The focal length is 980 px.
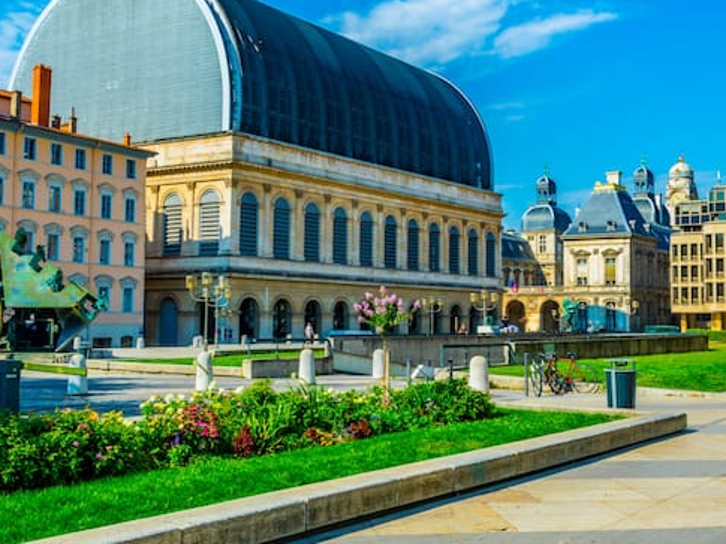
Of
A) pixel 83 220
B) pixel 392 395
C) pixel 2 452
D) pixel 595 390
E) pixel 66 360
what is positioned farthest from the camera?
pixel 83 220

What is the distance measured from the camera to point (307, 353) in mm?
32224

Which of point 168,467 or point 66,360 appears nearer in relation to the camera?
point 168,467

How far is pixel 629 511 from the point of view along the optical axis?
11288mm

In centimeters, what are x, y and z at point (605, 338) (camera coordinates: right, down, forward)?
(1456, 400, 5861)

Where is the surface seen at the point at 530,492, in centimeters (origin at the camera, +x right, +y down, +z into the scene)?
(216, 284, 1261)

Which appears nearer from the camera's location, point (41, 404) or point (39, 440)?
point (39, 440)

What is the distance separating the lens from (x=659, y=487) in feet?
42.3

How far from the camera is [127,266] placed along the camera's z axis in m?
69.9

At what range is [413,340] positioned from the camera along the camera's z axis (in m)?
54.3

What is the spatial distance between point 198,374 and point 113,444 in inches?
627

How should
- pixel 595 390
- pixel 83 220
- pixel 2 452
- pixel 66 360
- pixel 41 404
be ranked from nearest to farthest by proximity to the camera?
1. pixel 2 452
2. pixel 41 404
3. pixel 595 390
4. pixel 66 360
5. pixel 83 220

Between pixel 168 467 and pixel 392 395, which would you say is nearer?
pixel 168 467

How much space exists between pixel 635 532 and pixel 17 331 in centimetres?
5395

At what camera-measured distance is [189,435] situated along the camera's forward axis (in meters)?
13.0

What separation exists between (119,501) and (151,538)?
151cm

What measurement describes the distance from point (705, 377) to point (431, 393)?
2030 centimetres

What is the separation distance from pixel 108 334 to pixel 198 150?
18487 millimetres

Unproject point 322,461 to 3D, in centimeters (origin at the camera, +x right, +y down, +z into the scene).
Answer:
(-52, 243, 1263)

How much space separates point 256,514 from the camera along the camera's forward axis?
9455 millimetres

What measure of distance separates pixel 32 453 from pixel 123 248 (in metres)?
60.4

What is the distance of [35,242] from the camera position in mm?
63035

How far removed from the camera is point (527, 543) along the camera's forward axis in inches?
383
